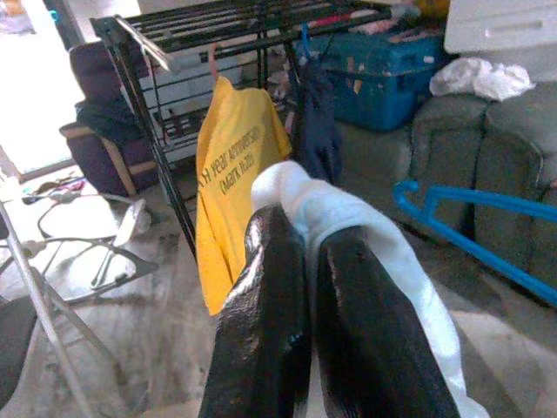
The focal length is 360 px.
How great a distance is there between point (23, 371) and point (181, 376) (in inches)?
17.48

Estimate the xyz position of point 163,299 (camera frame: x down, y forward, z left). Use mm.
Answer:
(330, 1263, 427)

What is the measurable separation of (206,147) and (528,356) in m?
0.95

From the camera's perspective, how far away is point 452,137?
1001 millimetres

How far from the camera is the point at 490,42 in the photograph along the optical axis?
0.97 metres

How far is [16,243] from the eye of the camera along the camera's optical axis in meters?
0.73

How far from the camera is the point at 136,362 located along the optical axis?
1.05 metres

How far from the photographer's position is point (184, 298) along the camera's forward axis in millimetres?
1250

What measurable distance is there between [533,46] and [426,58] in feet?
0.88

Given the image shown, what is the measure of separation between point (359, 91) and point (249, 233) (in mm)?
1166

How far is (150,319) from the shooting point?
119.1 centimetres

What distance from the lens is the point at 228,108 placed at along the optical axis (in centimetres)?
61.3

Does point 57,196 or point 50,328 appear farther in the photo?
point 57,196

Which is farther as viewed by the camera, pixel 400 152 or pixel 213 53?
pixel 400 152

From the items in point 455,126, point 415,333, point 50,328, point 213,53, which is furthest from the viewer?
point 455,126

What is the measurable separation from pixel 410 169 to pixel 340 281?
46.15 inches

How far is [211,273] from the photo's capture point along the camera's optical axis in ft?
2.01

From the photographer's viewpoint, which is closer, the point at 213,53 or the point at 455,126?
the point at 213,53

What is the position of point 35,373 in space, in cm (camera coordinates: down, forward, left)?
(31.1, 65.6, 46.2)

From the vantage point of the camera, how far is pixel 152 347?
109.3 cm

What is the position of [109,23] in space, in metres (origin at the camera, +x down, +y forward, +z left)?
(-0.527, 1.007, 0.497)

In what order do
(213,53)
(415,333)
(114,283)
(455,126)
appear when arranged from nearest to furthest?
(415,333) < (213,53) < (455,126) < (114,283)

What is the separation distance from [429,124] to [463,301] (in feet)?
1.77
